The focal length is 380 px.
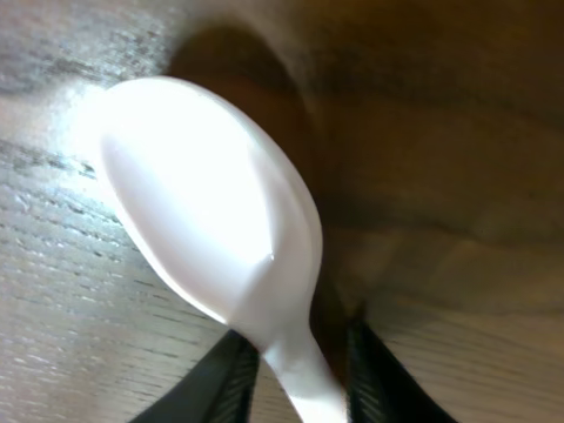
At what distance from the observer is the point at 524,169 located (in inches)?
2.65

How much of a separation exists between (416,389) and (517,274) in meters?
0.038

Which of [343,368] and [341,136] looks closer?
[341,136]

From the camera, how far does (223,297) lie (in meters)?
0.082

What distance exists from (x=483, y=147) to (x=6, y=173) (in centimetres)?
9.0

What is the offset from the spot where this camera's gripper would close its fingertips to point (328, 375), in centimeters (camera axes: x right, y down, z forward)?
(0.8, 0.8, 0.4)

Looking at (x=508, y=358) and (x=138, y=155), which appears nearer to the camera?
(x=138, y=155)

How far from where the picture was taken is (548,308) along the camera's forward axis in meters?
0.086

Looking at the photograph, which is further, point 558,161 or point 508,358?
point 508,358

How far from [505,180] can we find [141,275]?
79 mm

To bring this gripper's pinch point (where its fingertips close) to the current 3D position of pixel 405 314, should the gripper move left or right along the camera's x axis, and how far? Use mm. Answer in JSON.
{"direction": "right", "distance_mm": 25}

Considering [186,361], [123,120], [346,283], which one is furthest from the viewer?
[186,361]

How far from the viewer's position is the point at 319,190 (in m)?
0.073

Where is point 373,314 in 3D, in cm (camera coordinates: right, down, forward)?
(2.2, 2.5, 9.1)

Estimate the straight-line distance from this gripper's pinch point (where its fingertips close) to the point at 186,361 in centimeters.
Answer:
3.3

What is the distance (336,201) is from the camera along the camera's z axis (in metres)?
0.074

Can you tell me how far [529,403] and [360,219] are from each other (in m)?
0.086

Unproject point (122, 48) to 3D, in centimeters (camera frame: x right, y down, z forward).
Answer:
(-2.5, -2.6, 6.1)

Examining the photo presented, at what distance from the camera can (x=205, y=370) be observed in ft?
0.236

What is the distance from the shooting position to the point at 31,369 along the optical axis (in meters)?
0.113

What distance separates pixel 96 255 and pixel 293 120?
0.054 metres

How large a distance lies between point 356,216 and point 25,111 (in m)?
0.063

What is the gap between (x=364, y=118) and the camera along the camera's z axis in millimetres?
64

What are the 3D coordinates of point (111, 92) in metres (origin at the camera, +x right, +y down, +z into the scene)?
(-0.028, -0.020, 0.064)

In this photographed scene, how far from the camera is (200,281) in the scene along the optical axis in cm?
8.0

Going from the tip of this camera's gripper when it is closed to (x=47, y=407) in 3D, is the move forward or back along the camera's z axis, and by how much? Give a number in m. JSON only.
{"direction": "forward", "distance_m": 0.029}

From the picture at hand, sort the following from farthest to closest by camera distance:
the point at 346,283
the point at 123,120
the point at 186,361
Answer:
the point at 186,361 → the point at 346,283 → the point at 123,120
